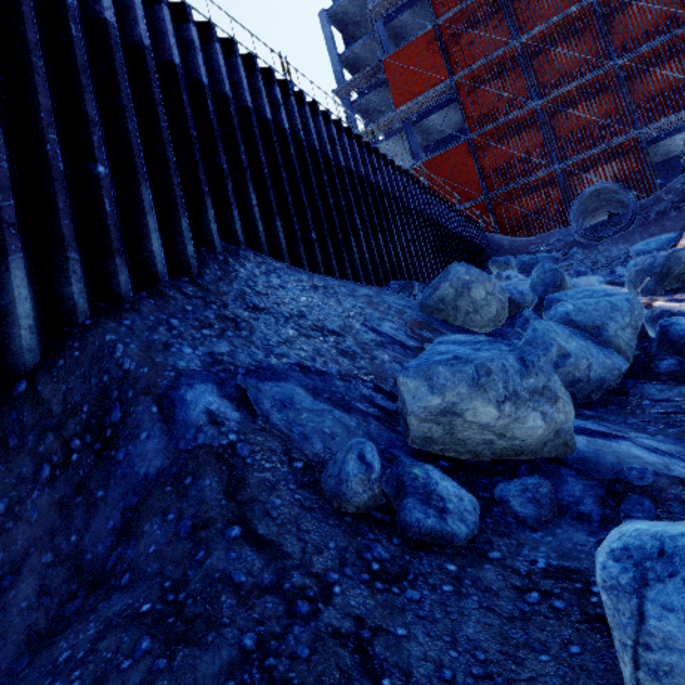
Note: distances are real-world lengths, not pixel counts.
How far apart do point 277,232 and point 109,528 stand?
5.36 metres

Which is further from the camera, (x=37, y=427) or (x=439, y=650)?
(x=37, y=427)

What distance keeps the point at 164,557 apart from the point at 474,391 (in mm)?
1898

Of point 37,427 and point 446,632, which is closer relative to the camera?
point 446,632

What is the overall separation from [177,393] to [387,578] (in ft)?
6.71

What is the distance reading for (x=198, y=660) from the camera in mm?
1809

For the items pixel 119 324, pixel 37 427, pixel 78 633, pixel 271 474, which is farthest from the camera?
pixel 119 324

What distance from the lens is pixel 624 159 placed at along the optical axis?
26398 mm

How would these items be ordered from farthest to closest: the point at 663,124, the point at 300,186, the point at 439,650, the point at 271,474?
the point at 663,124
the point at 300,186
the point at 271,474
the point at 439,650

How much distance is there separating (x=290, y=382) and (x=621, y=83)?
107 feet

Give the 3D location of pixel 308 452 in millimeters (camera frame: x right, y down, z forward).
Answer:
(-239, 732, 3145)

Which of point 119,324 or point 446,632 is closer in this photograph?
point 446,632

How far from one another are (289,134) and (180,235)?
3.95m

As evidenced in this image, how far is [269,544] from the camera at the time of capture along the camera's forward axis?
2.39 metres

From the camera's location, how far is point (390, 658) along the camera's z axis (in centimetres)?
183

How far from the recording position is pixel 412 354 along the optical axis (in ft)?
16.8

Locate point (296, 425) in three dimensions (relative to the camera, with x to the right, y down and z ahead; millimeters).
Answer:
(-344, 600, 3406)

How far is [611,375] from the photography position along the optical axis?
522 centimetres

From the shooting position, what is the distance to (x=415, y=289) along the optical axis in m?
9.52

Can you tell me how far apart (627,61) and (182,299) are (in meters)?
30.7

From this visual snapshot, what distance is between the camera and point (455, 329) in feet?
22.0

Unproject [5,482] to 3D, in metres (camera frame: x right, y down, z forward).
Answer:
(-2.24, 0.92, 2.99)

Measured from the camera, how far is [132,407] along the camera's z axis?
344 cm
